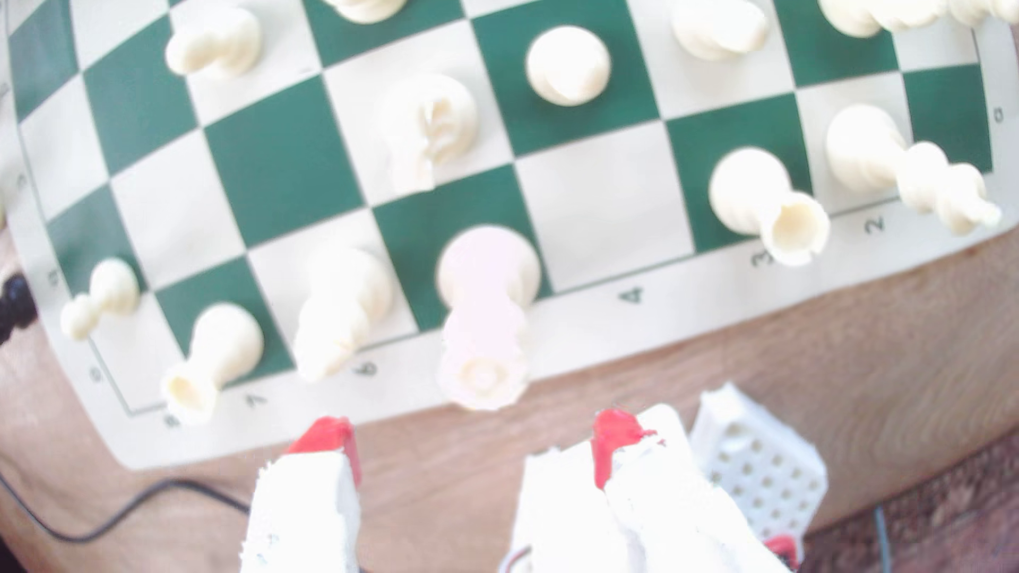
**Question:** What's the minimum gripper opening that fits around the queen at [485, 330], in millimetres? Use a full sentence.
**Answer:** Measured across, the queen at [485, 330] comes to 17 millimetres.

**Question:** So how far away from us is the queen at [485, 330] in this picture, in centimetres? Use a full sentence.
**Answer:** From the viewpoint of this photo, the queen at [485, 330] is 12.7 centimetres away.

